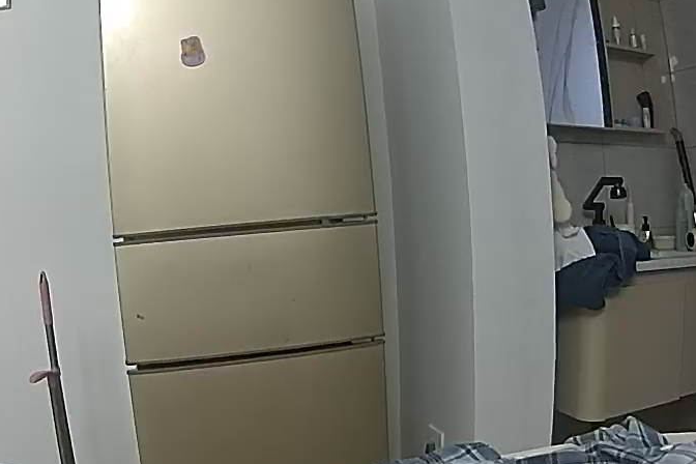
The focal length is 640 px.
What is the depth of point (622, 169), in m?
1.954
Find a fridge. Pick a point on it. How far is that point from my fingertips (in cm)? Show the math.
Where the fingertips would meet: at (261, 461), depth: about 13.1 cm
Fridge: at (230, 48), depth: about 119.1 cm
Ahead = object depth - fingertip depth = 119.1 - 13.1 = 106.0 cm
Right of the fingertips: about -6.3 cm
Down from the fingertips: about -52.3 cm
Straight-line distance = sqrt(ahead^2 + right^2 + down^2) = sqrt(106.0^2 + (-6.3)^2 + (-52.3)^2) = 118.4 cm
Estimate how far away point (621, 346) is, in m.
1.482
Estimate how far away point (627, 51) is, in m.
1.923
